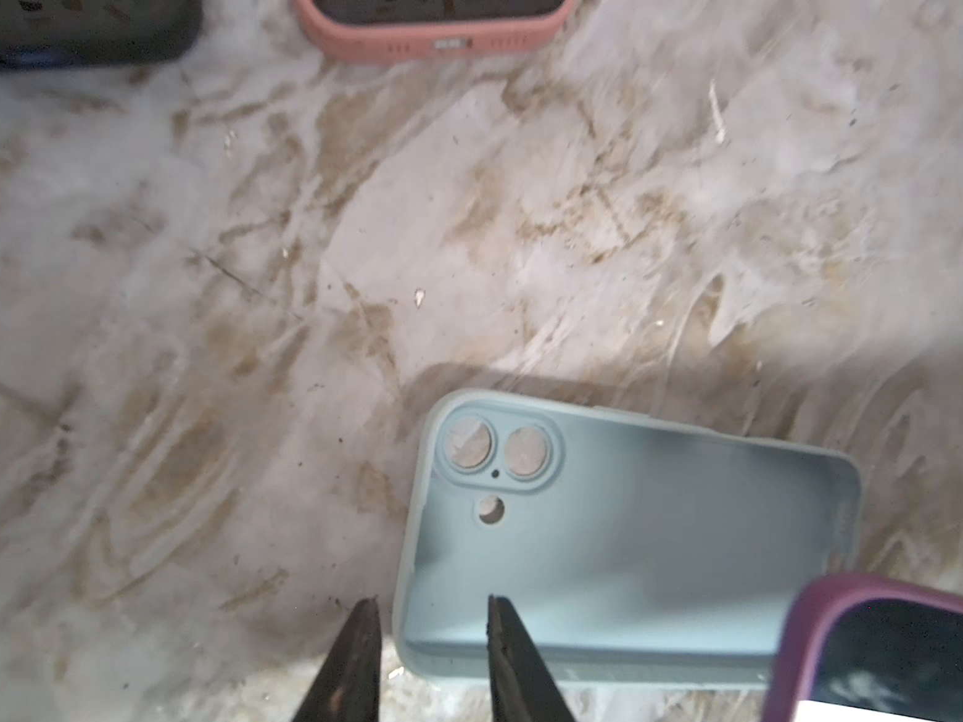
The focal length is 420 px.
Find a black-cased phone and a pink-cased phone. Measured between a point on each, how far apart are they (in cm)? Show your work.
Black-cased phone: at (20, 36), depth: about 8.9 cm
Pink-cased phone: at (430, 28), depth: about 10.4 cm
Difference in the image plane: about 8.8 cm
Depth difference = 10.4 - 8.9 = 1.5 cm
Straight-line distance = sqrt(difference in the image plane^2 + depth difference^2) = sqrt(8.8^2 + 1.5^2) = 8.9 cm
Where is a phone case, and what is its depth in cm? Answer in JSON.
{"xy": [622, 545], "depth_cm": 13.1}
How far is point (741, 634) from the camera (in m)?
0.141
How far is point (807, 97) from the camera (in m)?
0.138
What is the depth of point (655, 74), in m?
0.127
